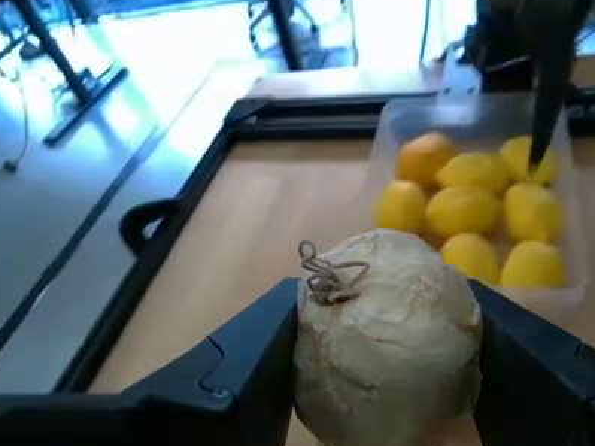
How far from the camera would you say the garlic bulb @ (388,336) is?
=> 0.3 feet
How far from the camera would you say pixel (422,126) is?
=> 1.8 feet
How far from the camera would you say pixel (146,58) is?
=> 10.8 feet
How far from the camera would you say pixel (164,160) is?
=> 7.9 feet
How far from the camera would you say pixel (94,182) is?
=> 8.0 feet
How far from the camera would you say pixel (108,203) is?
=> 7.5 feet
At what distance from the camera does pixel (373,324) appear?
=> 0.3 feet
